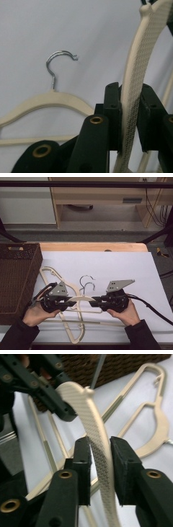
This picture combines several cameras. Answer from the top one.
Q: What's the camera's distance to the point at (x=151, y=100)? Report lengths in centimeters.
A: 7.9 cm
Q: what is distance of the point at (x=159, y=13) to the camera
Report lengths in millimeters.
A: 93 mm
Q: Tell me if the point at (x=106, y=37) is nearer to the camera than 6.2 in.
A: no
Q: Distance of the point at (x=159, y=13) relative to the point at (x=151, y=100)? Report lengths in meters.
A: 0.057 m
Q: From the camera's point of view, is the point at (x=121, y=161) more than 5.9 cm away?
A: yes
